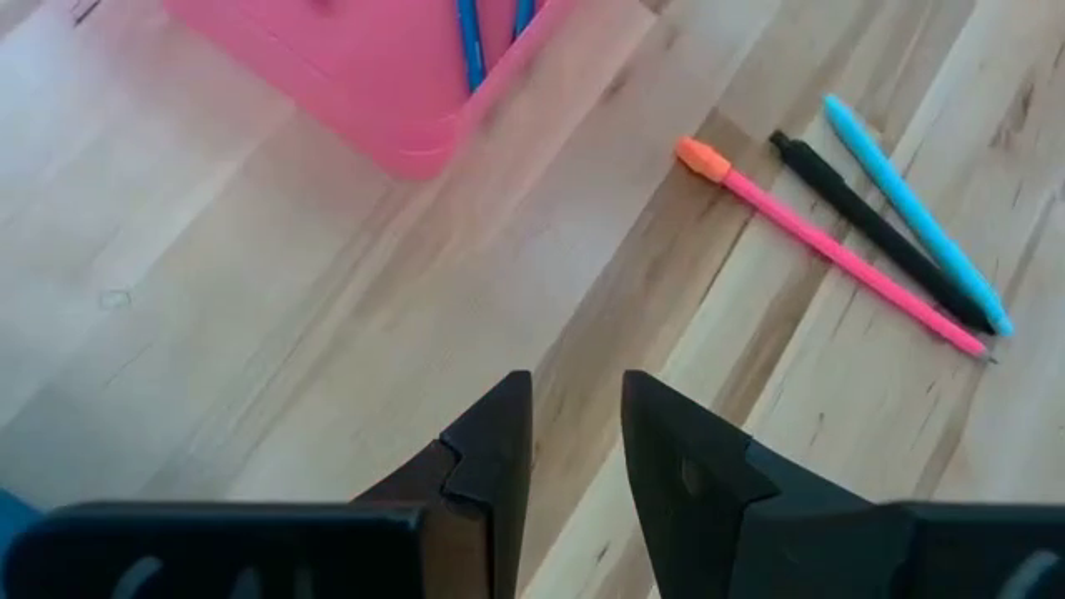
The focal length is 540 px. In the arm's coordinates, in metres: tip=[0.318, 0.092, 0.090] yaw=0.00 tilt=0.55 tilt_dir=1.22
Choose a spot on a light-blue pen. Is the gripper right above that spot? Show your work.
Light-blue pen: pixel (944, 250)
Going straight down, the gripper lands at: (507, 396)
Gap right in the image: about 0.213 m
Gap up in the image: about 0.069 m
Image right, in the arm's axes = (cos(yaw), sin(yaw)) = (cos(0.00), sin(0.00)) = (1.000, 0.000)
Image up, in the arm's axes = (-sin(yaw), cos(yaw)) = (0.000, 1.000)
Move = gap right * image right + gap up * image up = 0.213 * (1.000, 0.000) + 0.069 * (0.000, 1.000) = (0.213, 0.069) m
New position = tip + move = (0.318, 0.092) + (0.213, 0.069) = (0.531, 0.161) m
Distance to move = sqrt(0.213^2 + 0.069^2) = 0.224 m
Lined up (within 0.02 m)? 0.224 >= 0.02, so no
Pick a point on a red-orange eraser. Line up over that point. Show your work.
Red-orange eraser: pixel (696, 155)
Going straight down, the gripper lands at: (507, 396)
Gap right in the image: about 0.081 m
Gap up in the image: about 0.103 m
Image right, in the arm's axes = (cos(yaw), sin(yaw)) = (cos(0.00), sin(0.00)) = (1.000, 0.000)
Image up, in the arm's axes = (-sin(yaw), cos(yaw)) = (0.000, 1.000)
Move = gap right * image right + gap up * image up = 0.081 * (1.000, 0.000) + 0.103 * (0.000, 1.000) = (0.081, 0.103) m
New position = tip + move = (0.318, 0.092) + (0.081, 0.103) = (0.399, 0.195) m
Distance to move = sqrt(0.081^2 + 0.103^2) = 0.131 m
Already lined up (within 0.02 m)? 0.131 >= 0.02, so no
